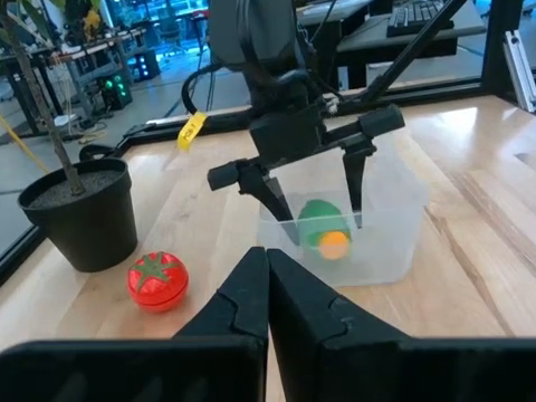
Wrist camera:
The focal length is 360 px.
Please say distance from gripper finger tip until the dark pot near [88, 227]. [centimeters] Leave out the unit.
30.9

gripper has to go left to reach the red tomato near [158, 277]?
Yes.

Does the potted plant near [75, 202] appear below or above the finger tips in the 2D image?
Above.

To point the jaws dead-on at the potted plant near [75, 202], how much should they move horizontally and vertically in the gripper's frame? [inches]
6.6 left and 2.5 down

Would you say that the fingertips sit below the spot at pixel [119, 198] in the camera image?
Yes.

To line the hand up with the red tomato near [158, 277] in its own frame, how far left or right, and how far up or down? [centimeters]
8.0 left and 11.4 down

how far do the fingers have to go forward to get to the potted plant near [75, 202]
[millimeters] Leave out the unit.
234

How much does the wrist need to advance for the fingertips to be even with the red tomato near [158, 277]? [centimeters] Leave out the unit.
18.2

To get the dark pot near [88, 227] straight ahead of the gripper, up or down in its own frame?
down

